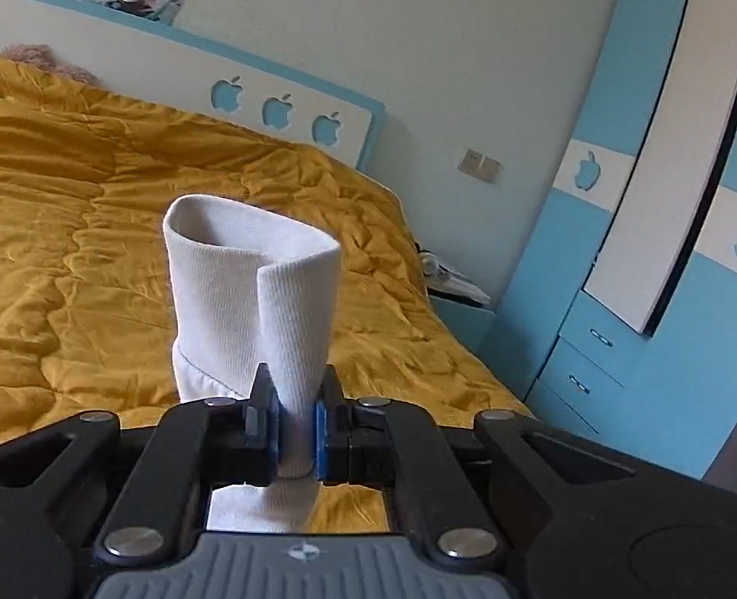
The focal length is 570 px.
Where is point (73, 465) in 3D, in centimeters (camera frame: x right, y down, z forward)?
(-4.3, 2.6, 7.4)

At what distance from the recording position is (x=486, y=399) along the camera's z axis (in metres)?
0.96

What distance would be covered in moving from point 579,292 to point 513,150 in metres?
0.61

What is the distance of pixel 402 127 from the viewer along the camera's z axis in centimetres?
195.6

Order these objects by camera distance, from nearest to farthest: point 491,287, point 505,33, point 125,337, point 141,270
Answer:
point 125,337
point 141,270
point 505,33
point 491,287

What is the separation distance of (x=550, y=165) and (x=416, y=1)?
893 millimetres

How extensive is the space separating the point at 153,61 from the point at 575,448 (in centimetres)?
176.2

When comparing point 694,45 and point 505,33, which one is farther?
point 505,33

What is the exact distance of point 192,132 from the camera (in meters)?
1.38

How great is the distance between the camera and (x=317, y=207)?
150.8 cm

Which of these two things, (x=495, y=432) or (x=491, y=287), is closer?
(x=495, y=432)

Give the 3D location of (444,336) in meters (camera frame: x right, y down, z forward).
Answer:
(0.164, 0.080, 1.220)

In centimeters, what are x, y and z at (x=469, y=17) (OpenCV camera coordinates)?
(39.2, -101.2, 186.9)

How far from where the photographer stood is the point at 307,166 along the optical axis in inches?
63.60

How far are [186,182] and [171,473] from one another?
1.37 metres

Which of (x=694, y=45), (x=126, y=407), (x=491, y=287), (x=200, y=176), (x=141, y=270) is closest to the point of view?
(x=126, y=407)

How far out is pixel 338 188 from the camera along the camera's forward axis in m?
1.62

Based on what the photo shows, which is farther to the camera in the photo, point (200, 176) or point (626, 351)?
point (626, 351)

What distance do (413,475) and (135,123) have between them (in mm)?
1419

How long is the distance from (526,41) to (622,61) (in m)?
0.41

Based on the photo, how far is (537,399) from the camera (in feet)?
6.81

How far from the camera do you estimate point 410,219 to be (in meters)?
2.12

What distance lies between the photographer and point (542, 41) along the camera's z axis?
2.01m
